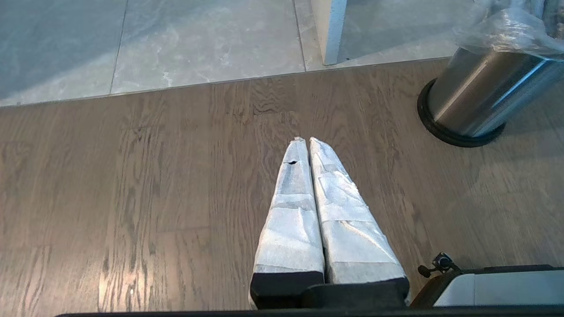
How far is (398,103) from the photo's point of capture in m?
0.820

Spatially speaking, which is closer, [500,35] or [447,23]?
[500,35]

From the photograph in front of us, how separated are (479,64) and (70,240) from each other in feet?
3.297

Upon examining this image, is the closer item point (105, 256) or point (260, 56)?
point (105, 256)

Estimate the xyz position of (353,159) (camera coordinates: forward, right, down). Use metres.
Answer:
(0.755, 0.191, -0.011)

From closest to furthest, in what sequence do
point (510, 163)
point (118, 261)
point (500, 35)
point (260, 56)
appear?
point (500, 35), point (118, 261), point (510, 163), point (260, 56)

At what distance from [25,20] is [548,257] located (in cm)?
174.5

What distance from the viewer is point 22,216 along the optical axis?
732 mm

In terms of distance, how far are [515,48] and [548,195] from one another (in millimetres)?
423

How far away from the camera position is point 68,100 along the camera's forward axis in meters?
0.880

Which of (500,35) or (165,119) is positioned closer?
(500,35)

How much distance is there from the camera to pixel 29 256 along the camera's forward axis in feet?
2.263

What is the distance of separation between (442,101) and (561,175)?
34.8cm

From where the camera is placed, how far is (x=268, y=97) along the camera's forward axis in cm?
84.9

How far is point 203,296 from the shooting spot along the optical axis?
633 mm

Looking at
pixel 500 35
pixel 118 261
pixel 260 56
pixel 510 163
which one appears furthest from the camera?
pixel 260 56

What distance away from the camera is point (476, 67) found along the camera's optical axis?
1.914ft

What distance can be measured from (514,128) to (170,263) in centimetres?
95.5

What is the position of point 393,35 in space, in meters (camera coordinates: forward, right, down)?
(0.928, 0.368, -0.417)

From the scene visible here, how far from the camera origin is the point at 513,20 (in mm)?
480

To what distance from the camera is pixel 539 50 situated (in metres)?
0.476

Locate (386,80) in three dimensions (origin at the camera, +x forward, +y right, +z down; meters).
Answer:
(0.854, 0.316, -0.248)

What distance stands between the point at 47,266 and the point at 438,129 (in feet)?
3.387
